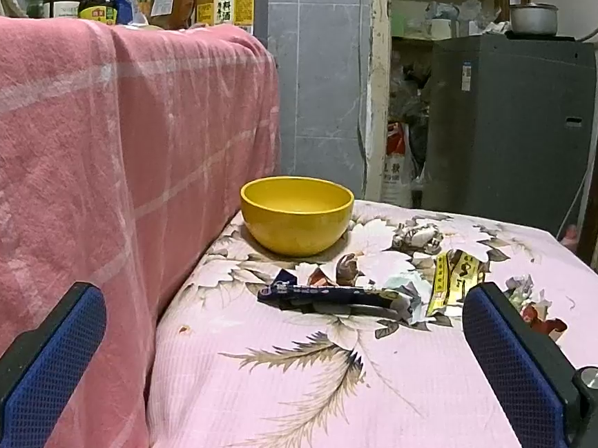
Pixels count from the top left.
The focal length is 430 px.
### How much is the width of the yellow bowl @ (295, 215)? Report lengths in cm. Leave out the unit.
12.0

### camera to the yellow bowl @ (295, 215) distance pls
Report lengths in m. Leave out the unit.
0.452

